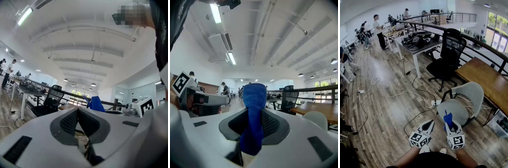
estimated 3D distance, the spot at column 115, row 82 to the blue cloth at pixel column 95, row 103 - 344 centimeters
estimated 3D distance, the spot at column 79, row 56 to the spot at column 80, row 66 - 124 centimeters
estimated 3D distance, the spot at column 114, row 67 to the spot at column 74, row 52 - 307 centimeters
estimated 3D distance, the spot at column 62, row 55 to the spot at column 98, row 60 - 286 centimeters
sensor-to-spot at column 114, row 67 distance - 337 centimeters
